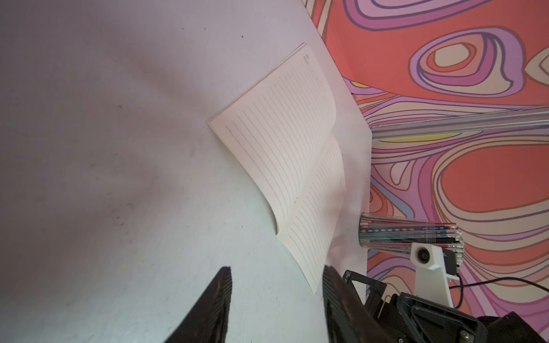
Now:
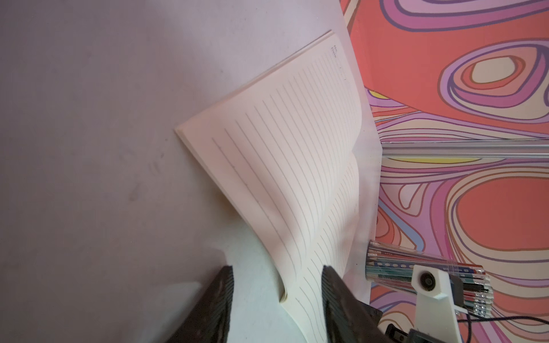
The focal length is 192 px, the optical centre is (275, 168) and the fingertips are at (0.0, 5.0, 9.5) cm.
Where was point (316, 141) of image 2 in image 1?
[294, 129]
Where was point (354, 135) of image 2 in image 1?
[330, 122]
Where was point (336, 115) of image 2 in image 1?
[312, 106]
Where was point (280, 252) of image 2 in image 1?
[273, 200]
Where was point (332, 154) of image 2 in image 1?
[308, 138]
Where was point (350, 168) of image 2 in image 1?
[332, 148]
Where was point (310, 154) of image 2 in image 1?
[291, 139]
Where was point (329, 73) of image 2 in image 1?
[304, 76]
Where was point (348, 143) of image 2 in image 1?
[324, 128]
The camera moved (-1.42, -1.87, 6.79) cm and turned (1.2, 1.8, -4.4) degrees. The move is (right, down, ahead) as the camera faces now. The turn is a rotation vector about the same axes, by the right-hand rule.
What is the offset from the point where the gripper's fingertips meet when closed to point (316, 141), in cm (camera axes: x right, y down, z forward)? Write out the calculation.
Match in image 1: (294, 129)
Lens distortion: small
With the camera's turn undone = (294, 129) rotated by (-1.2, -1.8, 4.4) degrees = (291, 135)
Parallax in x = 291 - 316 = -25 px
Pixels from centre = 291 - 275 = 16 px
Depth = (focal length * move right - pixels from centre * move ahead) / parallax = (192 * (-1.42) - 16 * 6.79) / (-25) = (-272.64 - 108.64) / (-25) = -381.28 / (-25) = 15.3 cm
Right of the camera: about 3.2 cm
Down from the camera: about -2.0 cm
Offset = (right, down, depth) - fingertips = (3.2, -2.0, 15.3) - (0.0, 5.0, 9.5) = (3.2, -7.0, 5.8) cm
Is that point where the fingertips would close? no
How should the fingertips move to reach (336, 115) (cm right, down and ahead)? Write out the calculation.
Match in image 1: (312, 106)
Lens distortion: small
With the camera's turn undone = (312, 106) rotated by (-1.2, -1.8, 4.4) degrees = (310, 114)
Parallax in x = 310 - 336 = -26 px
Pixels from centre = 310 - 275 = 35 px
Depth = (focal length * move right - pixels from centre * move ahead) / parallax = (192 * (-1.42) - 35 * 6.79) / (-26) = (-272.64 - 237.65) / (-26) = -510.29 / (-26) = 19.6 cm
Right of the camera: about 6.2 cm
Down from the camera: about -5.2 cm
Offset = (right, down, depth) - fingertips = (6.2, -5.2, 19.6) - (0.0, 5.0, 9.5) = (6.2, -10.2, 10.1) cm
Is that point where the fingertips would close? no
